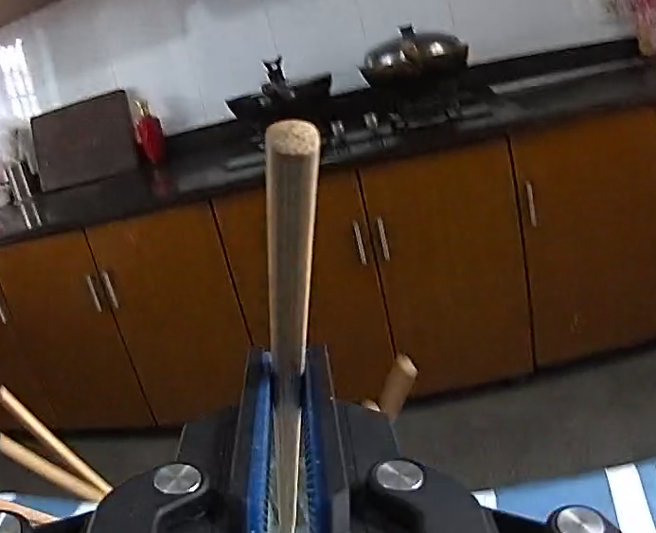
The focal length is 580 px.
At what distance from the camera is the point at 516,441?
1.402 meters

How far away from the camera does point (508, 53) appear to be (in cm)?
178.5

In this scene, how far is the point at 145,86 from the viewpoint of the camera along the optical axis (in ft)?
6.319

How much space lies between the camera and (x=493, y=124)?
1.332m

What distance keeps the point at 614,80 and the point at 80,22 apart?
5.950ft

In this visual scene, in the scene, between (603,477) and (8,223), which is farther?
(8,223)

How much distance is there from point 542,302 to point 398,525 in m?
1.528

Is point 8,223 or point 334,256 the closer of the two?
point 334,256

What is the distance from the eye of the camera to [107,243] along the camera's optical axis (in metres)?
1.519

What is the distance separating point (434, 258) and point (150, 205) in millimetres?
744

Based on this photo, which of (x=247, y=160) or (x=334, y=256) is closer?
(x=334, y=256)

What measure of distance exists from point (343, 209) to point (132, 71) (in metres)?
1.025

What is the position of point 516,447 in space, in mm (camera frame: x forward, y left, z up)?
(1382, -479, -462)

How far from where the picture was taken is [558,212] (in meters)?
1.395

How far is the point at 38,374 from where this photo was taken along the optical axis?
5.632ft

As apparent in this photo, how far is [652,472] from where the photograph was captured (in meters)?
0.441

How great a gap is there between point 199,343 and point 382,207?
63.8cm

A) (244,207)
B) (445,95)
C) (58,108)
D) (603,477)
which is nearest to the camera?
(603,477)

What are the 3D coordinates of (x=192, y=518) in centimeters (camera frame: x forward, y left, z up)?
(7.3, 1.8, -3.5)

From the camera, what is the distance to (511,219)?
55.62 inches

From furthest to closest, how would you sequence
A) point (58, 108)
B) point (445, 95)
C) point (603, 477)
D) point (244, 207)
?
point (58, 108) > point (445, 95) > point (244, 207) > point (603, 477)

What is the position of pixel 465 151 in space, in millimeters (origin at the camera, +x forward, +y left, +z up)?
(1361, -332, 273)

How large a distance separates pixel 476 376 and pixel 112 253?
1.067m
